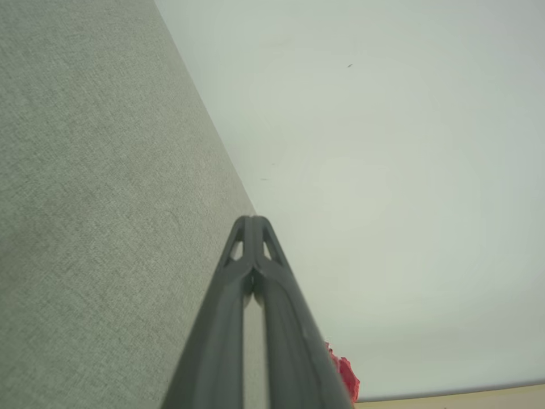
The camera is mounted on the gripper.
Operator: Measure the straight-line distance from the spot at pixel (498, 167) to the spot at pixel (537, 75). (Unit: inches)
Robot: Around 7.9 in, point to point.
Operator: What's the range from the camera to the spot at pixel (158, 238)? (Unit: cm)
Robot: About 21.3 cm.
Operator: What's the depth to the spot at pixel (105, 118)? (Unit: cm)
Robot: Roughly 19.4 cm from the viewpoint.
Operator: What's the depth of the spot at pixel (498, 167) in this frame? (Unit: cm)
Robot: Its depth is about 66.9 cm.
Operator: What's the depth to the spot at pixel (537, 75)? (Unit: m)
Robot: Somewhere near 0.541 m.
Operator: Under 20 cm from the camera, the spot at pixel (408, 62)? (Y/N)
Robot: N.
